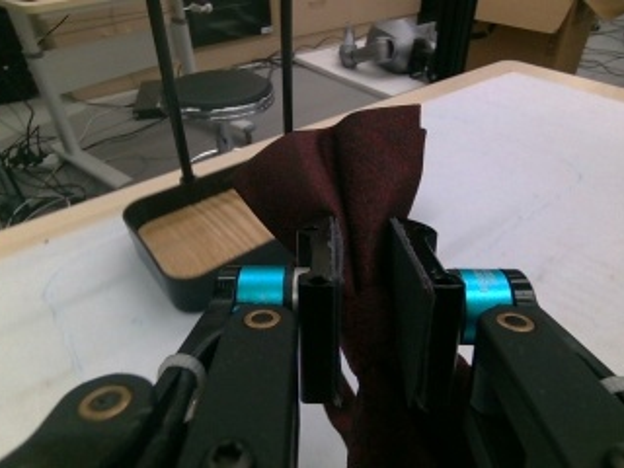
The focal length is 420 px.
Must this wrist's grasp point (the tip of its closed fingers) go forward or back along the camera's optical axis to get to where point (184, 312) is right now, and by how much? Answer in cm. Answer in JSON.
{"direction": "forward", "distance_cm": 14.0}

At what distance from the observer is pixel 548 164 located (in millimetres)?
381

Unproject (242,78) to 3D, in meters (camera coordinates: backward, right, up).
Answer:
(-1.233, -0.201, 0.450)

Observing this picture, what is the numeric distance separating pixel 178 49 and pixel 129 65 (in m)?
0.21

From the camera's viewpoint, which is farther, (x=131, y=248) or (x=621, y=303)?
(x=131, y=248)

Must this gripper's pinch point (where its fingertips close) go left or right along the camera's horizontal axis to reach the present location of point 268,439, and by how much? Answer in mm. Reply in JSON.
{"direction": "left", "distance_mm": 17}

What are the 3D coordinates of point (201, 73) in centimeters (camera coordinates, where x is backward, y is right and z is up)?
(-128.3, -33.2, 48.6)

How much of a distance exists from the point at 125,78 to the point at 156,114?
0.42 meters

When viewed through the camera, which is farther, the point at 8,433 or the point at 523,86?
the point at 523,86

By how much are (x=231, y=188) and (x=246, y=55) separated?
8.548 ft

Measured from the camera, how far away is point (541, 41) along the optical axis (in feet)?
5.68

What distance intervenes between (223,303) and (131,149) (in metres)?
1.95

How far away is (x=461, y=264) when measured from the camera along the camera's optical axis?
11.03 inches

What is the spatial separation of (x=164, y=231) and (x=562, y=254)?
0.907 feet

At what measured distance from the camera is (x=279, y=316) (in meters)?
0.07

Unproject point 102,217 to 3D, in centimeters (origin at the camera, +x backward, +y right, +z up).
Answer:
(-33.1, -16.2, 1.3)

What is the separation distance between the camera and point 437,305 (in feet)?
0.25

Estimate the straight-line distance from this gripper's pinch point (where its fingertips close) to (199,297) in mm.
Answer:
156

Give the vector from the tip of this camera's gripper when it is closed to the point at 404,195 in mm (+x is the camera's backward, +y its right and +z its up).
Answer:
(-6, 14, 18)

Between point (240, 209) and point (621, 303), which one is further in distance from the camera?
point (240, 209)

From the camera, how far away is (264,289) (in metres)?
0.08

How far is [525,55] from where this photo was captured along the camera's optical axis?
1798mm

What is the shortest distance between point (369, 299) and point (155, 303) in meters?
0.20

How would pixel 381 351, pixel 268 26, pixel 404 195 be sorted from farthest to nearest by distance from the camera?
pixel 268 26 > pixel 404 195 > pixel 381 351

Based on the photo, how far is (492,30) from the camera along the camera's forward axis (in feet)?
6.08

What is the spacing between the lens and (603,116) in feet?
1.51

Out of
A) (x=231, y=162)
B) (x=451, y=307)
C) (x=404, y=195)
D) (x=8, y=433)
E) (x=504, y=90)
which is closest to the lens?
(x=451, y=307)
